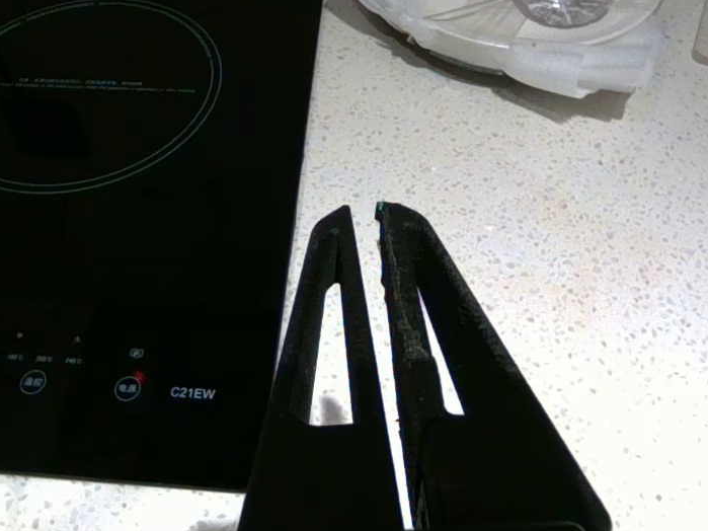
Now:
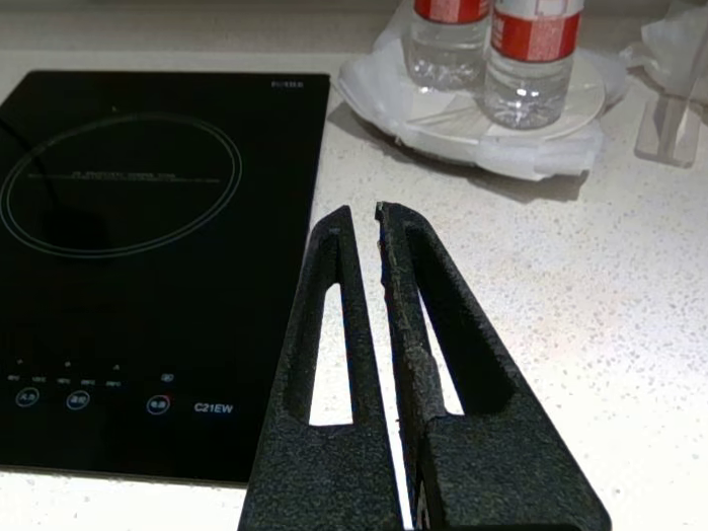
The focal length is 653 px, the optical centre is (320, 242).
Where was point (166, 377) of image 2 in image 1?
[135, 353]
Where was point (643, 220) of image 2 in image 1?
[700, 146]
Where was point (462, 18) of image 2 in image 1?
out of view
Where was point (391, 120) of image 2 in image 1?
[403, 14]
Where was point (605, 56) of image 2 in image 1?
out of view
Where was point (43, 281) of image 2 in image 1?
out of view
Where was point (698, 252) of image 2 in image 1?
out of view
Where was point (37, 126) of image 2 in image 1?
out of view
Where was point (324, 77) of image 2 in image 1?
out of view
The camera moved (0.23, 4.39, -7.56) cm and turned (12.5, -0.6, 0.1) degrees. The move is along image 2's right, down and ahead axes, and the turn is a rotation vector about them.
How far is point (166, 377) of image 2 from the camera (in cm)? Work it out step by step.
Same point in image 1: (135, 353)
Lens distortion: small
With the camera's turn undone = (135, 353) rotated by (-12.5, 0.6, -0.1) degrees = (131, 508)
Shift in y = 508 − 377 = 131 px
Pixels from centre = 508 − 242 = 266 px
Depth = (focal length × move down − pixels from centre × move ahead) ÷ shift = (653 × 4.39 − 266 × (-7.56)) ÷ 131 = (2866.67 − (-2010.96)) ÷ 131 = 4877.63 ÷ 131 = 37.2 cm
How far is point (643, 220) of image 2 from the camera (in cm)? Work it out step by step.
Same point in image 1: (700, 146)
Lens distortion: small
With the camera's turn undone = (700, 146) rotated by (-12.5, 0.6, -0.1) degrees = (706, 288)
Shift in y = 288 − 220 = 68 px
Pixels from centre = 288 − 242 = 46 px
Depth = (focal length × move down − pixels from centre × move ahead) ÷ shift = (653 × 4.39 − 46 × (-7.56)) ÷ 68 = (2866.67 − (-347.76)) ÷ 68 = 3214.43 ÷ 68 = 47.3 cm
